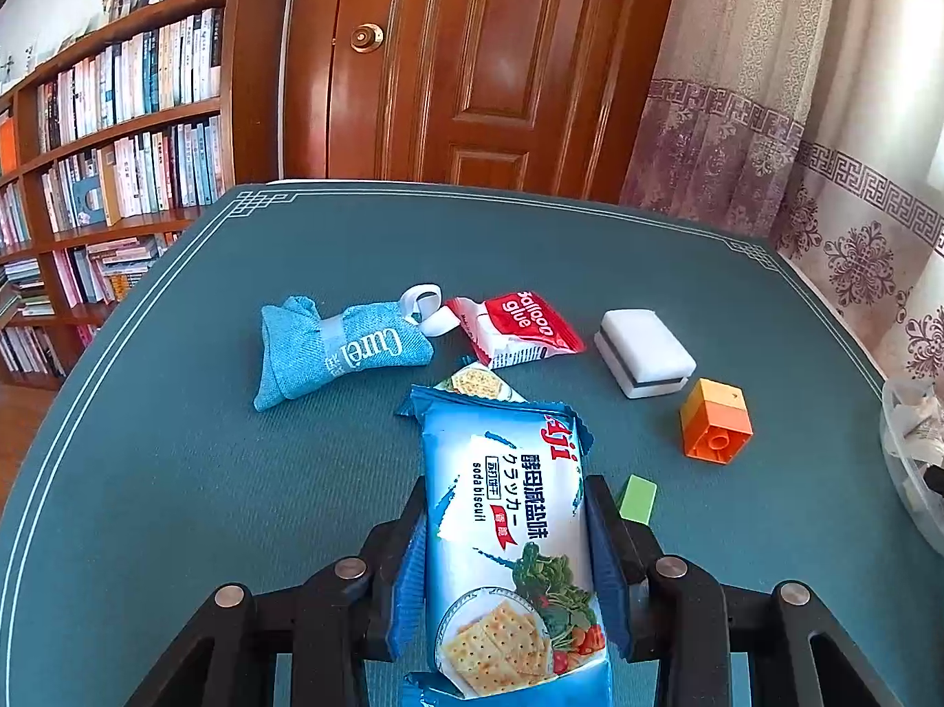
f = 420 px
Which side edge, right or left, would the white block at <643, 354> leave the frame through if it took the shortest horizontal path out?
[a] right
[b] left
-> [a]
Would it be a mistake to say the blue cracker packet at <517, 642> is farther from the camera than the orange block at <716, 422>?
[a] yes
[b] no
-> [a]
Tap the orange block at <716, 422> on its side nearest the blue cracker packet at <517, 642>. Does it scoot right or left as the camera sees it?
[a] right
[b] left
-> [a]
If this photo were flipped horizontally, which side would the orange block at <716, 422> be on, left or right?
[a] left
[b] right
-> [a]
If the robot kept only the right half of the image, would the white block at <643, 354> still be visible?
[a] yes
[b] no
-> [a]
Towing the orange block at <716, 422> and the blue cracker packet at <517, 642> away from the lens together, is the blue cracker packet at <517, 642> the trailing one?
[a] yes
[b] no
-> [a]
